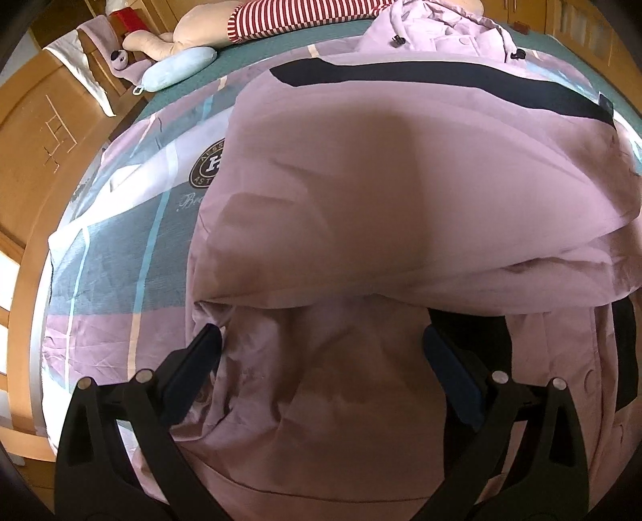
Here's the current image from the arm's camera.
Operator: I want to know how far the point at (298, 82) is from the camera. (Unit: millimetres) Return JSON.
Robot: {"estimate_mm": 137}
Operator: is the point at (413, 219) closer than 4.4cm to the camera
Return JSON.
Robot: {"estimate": false}
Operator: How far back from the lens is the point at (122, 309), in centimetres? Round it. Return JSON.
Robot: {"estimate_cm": 19}
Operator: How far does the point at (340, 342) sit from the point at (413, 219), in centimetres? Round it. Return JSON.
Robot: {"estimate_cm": 7}
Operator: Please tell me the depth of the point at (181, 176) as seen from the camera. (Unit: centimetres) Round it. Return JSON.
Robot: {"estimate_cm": 26}
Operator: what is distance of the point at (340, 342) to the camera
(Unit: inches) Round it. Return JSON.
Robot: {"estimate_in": 5}
